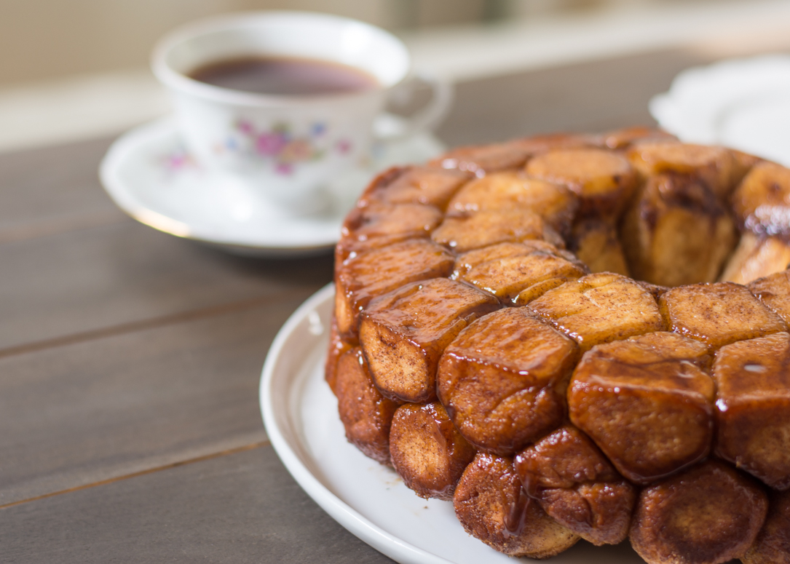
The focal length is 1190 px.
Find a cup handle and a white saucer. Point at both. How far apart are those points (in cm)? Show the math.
Cup handle: pixel (421, 116), depth ~ 52.4 cm
White saucer: pixel (228, 201), depth ~ 48.9 cm
Gap in the image plane ~ 9.0 cm
Depth gap = 52.4 - 48.9 = 3.5 cm
Straight-line distance = sqrt(gap in the image plane**2 + depth gap**2) = sqrt(9.0**2 + 3.5**2) = 9.7 cm
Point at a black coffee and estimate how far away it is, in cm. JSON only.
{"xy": [285, 76], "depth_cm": 49.7}
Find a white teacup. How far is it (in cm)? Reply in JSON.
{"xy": [287, 123], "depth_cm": 45.3}
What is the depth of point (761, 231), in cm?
37.0
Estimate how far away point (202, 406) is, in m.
0.384
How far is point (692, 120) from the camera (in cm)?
47.5
